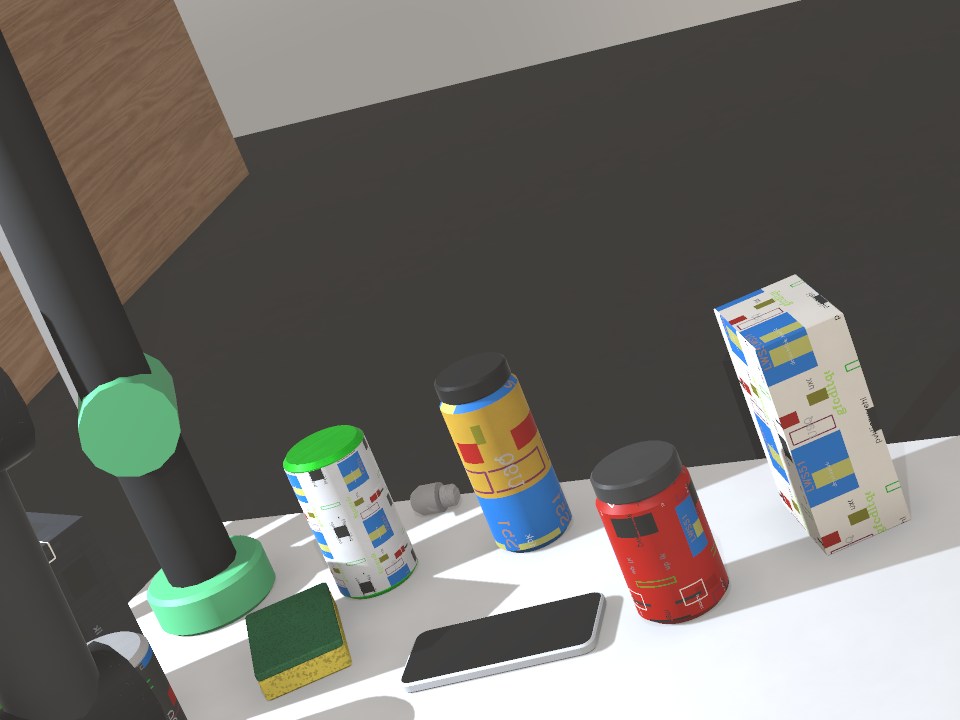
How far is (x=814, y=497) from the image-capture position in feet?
4.469

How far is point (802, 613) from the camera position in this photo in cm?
132.4

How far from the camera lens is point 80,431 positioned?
155.7 cm

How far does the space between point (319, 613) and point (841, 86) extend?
3784 millimetres

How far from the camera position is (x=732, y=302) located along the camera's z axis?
1.408 metres

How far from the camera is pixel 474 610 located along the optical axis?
1.493m

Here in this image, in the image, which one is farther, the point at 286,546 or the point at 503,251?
the point at 503,251

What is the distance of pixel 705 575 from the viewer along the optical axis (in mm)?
1357

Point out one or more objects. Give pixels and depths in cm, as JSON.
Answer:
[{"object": "sponge", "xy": [297, 641], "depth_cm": 149.7}, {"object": "plug", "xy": [434, 498], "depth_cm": 165.1}]

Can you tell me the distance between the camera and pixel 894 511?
1376mm

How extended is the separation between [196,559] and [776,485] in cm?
46.9

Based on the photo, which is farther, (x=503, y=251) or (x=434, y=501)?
(x=503, y=251)

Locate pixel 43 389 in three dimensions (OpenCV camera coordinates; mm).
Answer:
(-1114, 75, 5225)

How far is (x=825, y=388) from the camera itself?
133.9 cm

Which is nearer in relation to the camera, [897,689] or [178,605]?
[897,689]

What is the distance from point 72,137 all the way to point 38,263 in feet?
13.761

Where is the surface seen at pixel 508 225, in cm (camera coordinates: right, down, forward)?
(7.0, -33.1, 503.9)

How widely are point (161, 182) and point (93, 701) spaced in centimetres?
488.8
